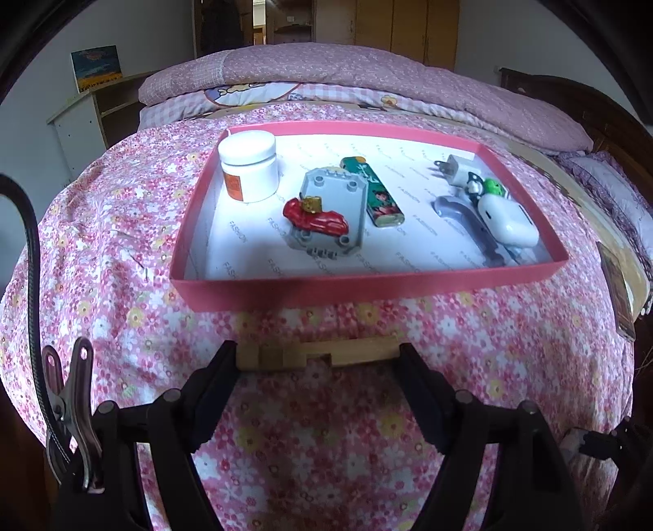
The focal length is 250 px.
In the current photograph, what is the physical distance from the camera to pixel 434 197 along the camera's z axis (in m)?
0.190

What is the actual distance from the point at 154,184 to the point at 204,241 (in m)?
0.112

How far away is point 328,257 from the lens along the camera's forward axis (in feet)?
0.491

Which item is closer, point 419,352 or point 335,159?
point 419,352

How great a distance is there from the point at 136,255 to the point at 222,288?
9.1cm

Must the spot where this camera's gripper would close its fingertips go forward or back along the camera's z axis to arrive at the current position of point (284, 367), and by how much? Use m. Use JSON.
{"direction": "back", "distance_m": 0.022}

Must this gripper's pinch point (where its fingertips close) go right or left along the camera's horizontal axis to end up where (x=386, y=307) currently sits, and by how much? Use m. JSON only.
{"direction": "right", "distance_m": 0.039}

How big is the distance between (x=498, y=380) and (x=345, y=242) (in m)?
0.128

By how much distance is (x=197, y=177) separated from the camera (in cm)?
19.9

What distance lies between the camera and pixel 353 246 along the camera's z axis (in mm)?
149

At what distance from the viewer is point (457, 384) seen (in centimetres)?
11.0

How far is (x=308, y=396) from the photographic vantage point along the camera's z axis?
108mm

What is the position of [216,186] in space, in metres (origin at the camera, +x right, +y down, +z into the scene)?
(-0.077, -0.072, 0.174)

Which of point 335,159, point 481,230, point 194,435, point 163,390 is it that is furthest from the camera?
point 335,159

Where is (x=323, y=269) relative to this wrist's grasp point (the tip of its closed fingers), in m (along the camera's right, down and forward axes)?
(0.005, -0.041, 0.015)

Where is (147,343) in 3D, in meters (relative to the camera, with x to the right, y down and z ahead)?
(-0.096, 0.036, 0.115)

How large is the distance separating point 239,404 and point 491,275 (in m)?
0.156

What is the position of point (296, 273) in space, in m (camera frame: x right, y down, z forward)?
(-0.012, -0.003, 0.143)

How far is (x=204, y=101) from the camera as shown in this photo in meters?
0.526

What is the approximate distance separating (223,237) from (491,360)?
0.186 metres

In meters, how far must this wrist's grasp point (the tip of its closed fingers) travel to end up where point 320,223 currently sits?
0.069

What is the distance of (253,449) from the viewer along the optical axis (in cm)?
9.3

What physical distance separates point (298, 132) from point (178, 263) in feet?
0.558

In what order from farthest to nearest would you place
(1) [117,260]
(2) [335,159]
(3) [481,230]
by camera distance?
(2) [335,159] > (3) [481,230] > (1) [117,260]

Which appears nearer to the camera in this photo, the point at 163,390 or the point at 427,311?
the point at 163,390

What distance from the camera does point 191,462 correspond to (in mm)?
48
